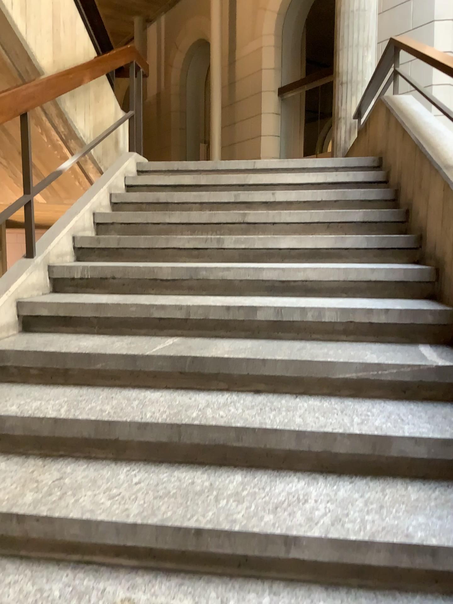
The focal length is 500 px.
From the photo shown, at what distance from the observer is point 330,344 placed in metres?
2.06

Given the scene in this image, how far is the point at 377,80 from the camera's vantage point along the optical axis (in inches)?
170

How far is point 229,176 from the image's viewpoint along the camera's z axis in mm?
3857

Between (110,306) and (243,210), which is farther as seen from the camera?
(243,210)

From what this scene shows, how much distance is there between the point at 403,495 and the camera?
1.46 metres

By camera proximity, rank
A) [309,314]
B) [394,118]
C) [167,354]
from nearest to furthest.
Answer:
[167,354], [309,314], [394,118]

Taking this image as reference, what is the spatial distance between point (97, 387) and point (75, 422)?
0.28 m

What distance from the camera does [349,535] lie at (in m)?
1.25

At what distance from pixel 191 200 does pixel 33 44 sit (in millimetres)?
1347

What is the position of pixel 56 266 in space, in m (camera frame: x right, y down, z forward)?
(-0.91, -0.16, 2.71)

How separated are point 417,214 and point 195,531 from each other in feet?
7.11

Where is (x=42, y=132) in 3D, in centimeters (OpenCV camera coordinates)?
(-126, -112, 344)

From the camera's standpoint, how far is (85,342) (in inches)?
82.0

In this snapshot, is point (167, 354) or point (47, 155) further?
point (47, 155)

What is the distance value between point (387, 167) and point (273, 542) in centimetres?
302

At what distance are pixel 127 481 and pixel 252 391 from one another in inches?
22.8

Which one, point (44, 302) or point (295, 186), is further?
point (295, 186)

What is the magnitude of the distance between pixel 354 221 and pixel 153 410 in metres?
1.96

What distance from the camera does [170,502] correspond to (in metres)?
1.40

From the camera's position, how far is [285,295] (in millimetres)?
2410

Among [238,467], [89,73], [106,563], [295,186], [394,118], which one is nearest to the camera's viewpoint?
[106,563]

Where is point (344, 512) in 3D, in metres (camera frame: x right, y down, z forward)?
(0.32, 0.59, 1.36)

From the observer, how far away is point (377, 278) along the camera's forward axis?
2.42m
